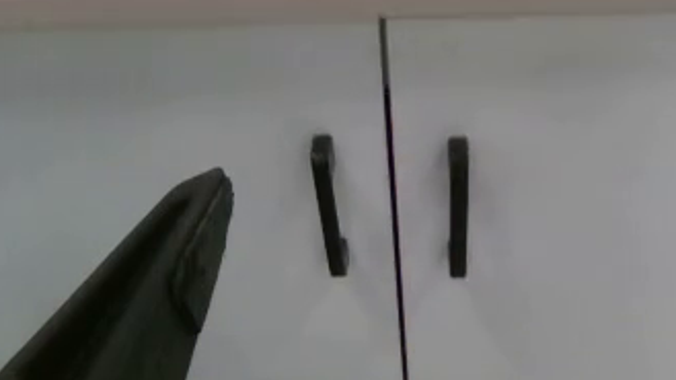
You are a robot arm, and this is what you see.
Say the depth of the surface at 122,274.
~9.9 centimetres
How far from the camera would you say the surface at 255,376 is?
~55.3 centimetres
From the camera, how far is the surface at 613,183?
~39.8 centimetres
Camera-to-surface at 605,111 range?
~36.5 centimetres
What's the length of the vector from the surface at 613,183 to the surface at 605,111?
~5.6 centimetres
